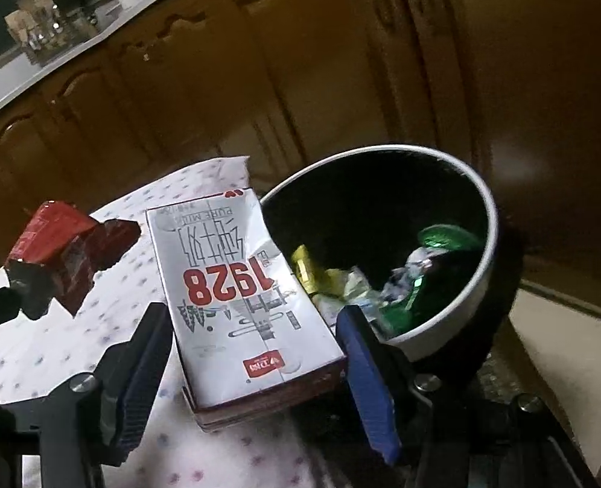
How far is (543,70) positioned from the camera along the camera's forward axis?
0.38 metres

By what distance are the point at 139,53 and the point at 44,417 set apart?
1378 millimetres

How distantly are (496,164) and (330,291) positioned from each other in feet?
1.34

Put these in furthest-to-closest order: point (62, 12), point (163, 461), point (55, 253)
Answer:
point (62, 12) → point (163, 461) → point (55, 253)

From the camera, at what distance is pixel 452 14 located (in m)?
0.41

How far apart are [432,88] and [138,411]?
59.5 centimetres

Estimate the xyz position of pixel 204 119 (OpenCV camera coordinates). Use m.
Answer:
(-0.308, -0.409, 1.139)

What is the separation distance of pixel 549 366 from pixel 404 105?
1.822 feet

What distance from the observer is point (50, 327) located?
0.34 m

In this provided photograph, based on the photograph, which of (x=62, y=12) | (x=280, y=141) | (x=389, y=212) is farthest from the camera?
(x=62, y=12)

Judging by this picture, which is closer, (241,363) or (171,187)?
(241,363)

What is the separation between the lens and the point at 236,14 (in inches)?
26.94

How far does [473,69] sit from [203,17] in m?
0.65

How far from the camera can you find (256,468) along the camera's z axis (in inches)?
7.43

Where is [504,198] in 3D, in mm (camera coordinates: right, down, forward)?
(364, -73, 585)

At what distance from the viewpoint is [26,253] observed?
142 millimetres

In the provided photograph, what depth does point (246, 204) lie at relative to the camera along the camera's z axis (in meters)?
0.15

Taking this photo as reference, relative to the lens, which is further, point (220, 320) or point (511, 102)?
point (511, 102)

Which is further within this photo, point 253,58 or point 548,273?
point 253,58

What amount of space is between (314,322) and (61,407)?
3.06 inches

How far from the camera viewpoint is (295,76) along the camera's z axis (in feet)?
2.38

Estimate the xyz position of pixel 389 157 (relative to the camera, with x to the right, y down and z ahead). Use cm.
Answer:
(8.0, -7.4, 31.6)

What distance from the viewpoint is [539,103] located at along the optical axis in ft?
1.37
